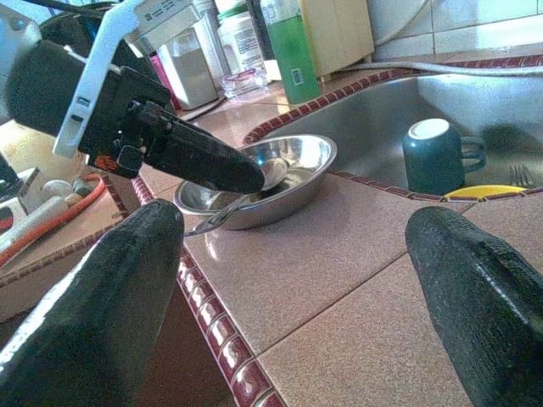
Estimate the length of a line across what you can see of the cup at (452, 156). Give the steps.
Real span ≈ 10.5 cm
Edges: (404, 156), (484, 156)
Apparent span = 484 − 404 = 80 px
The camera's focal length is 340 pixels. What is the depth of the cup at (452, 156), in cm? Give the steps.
Distance = focal length × real span / apparent span = 340 × 10.5 / 80 = 44.6 cm
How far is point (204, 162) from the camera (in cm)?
22.6
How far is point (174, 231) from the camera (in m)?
0.09
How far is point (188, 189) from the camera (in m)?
0.30
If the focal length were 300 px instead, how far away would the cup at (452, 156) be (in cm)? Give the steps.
Distance = focal length × real span / apparent span = 300 × 10.5 / 80 = 39.4 cm
